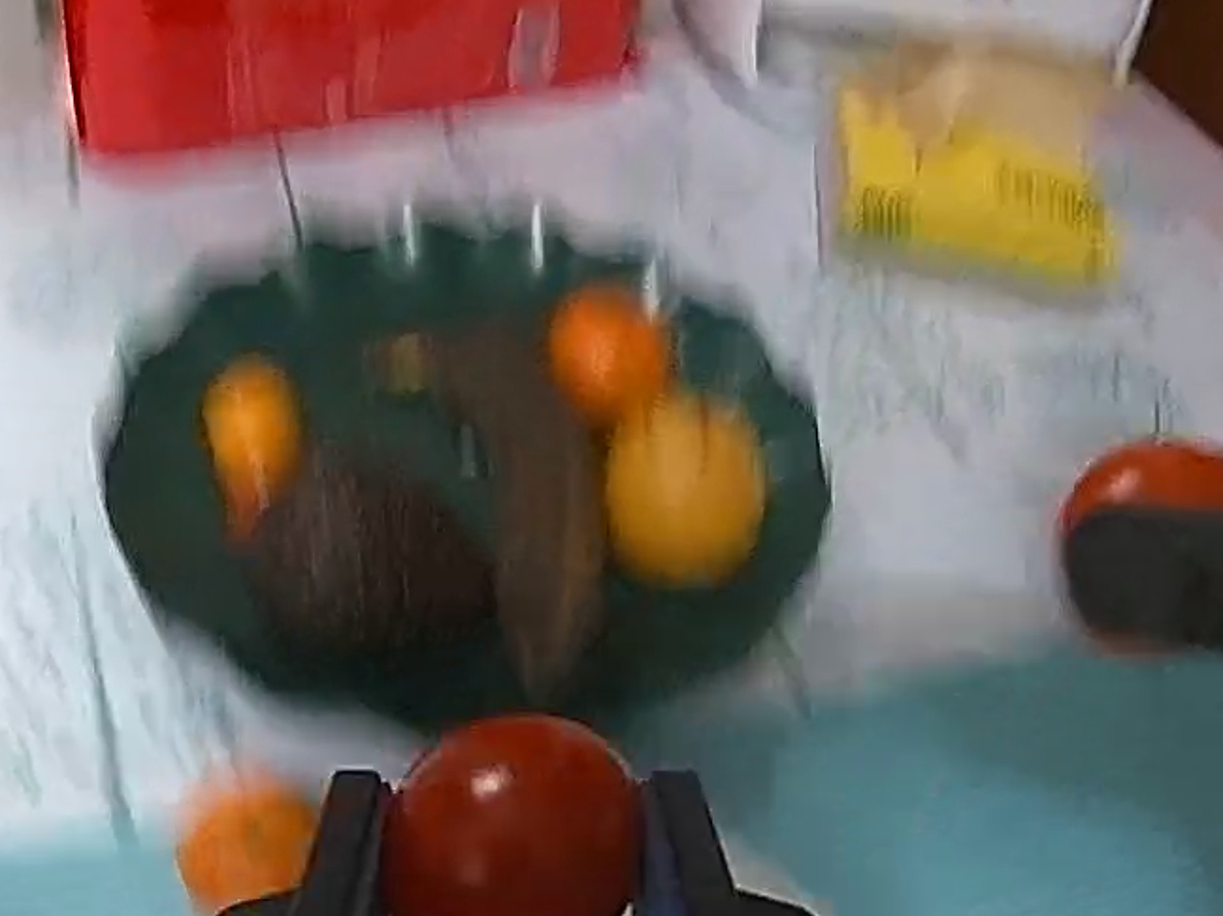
In the camera's frame, moving the green plate at <443, 274> to where the small orange at <611, 351> is takes 2.4in to the right, 1.6in down and 2.3in back.
Distance to the camera of the green plate at <443, 274>, compared with the avocado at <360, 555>: farther.
Since the small orange at <611, 351> won't move, the avocado must go to the right in the image to meet it.
